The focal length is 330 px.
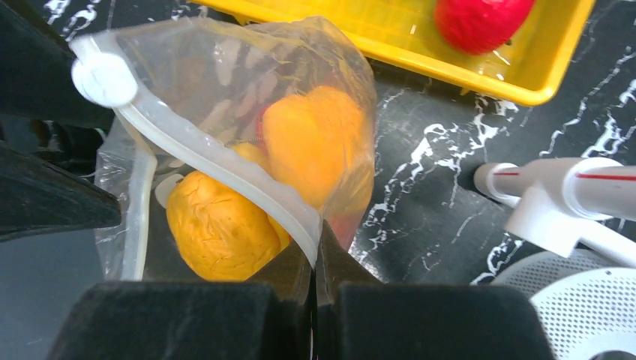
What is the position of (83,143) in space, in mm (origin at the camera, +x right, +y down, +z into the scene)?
(-259, -44, 354)

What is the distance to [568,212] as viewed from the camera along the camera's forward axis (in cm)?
17.9

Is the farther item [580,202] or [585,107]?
[585,107]

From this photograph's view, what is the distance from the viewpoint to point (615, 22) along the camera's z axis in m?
0.319

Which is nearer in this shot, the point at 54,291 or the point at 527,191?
the point at 527,191

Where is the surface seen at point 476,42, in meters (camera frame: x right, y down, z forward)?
(0.141, -0.126, 0.288)

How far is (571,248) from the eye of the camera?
191 millimetres

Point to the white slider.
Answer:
(101, 76)

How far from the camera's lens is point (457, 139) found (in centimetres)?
34.6

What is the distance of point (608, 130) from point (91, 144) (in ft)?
1.806

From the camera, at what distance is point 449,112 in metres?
0.345

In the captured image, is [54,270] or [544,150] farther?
[54,270]

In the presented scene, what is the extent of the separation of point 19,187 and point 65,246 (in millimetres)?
409

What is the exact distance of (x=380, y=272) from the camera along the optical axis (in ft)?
1.200

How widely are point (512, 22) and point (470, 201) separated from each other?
17.3 cm

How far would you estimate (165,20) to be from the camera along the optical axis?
1.249ft

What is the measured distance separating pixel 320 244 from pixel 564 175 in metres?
0.154

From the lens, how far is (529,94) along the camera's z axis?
0.904 feet
